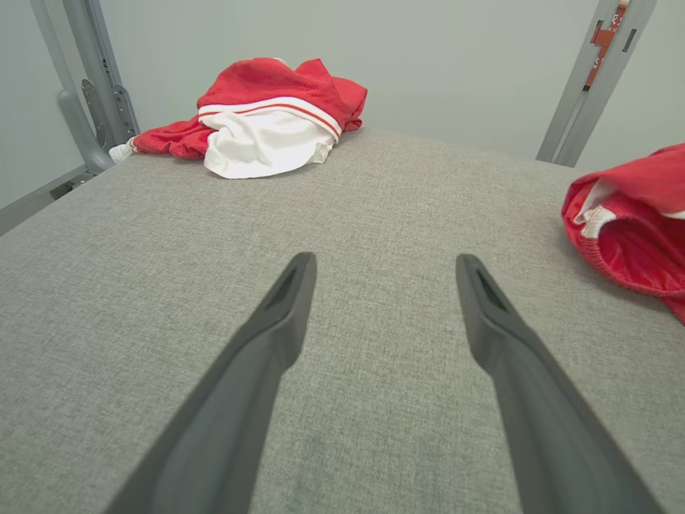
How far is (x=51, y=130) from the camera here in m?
0.76

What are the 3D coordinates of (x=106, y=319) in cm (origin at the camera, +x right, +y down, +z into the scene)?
(-13.2, 3.5, 20.6)

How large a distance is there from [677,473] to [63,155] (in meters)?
1.07

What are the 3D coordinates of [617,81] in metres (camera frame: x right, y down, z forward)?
(0.477, -0.305, 0.541)

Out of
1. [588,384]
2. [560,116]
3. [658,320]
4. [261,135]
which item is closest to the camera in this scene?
[588,384]

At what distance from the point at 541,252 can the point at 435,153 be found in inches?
6.92

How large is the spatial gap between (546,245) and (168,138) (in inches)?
14.10

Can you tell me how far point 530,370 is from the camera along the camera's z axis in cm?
6.5

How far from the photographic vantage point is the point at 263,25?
680 mm

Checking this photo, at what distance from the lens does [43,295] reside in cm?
22.0

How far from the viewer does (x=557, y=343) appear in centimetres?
19.2

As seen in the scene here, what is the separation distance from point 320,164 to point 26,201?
766 mm

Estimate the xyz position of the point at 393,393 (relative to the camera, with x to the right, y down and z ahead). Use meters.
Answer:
(0.026, 0.068, 0.174)

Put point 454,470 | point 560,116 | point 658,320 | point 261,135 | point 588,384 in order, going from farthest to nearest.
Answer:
point 560,116 > point 261,135 > point 658,320 > point 588,384 > point 454,470

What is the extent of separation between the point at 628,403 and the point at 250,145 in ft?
1.08

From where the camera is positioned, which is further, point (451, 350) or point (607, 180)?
point (607, 180)

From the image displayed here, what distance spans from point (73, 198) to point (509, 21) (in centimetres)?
66.5

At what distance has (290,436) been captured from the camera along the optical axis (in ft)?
0.54

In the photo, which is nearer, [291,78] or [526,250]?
[526,250]

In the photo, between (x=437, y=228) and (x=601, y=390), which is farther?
(x=437, y=228)

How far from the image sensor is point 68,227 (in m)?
0.27

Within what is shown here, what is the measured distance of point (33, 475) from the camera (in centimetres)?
15.5

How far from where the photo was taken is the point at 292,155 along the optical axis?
327 millimetres
